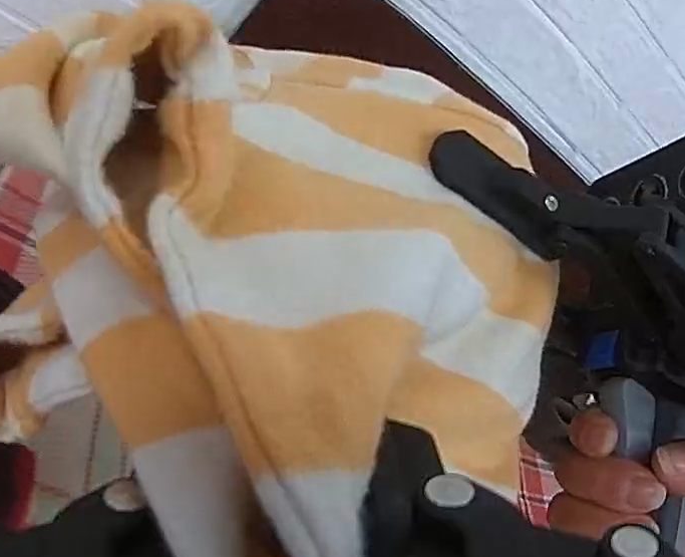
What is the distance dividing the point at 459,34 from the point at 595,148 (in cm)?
23.2

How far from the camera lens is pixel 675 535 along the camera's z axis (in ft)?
0.62

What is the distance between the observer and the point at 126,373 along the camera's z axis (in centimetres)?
9.1

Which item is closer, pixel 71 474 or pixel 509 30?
pixel 71 474

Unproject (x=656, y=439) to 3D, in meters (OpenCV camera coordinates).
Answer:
(0.116, 0.060, 0.202)

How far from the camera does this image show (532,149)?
61.8cm

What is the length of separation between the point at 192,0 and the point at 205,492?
1.508 feet

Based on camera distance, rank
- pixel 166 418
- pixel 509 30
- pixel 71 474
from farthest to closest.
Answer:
pixel 509 30
pixel 71 474
pixel 166 418

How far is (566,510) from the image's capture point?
21.7 cm

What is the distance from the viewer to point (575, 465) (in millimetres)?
212

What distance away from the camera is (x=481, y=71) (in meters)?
0.56

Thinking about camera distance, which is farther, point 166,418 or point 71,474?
point 71,474

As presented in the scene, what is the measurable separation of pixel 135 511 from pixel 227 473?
15 millimetres

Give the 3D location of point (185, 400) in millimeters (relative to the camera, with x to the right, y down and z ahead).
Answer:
(-23, 19, 90)

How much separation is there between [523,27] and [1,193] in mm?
477

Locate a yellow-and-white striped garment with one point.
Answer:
[270, 235]

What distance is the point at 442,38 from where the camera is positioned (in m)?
0.53

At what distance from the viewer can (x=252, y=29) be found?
18.53 inches
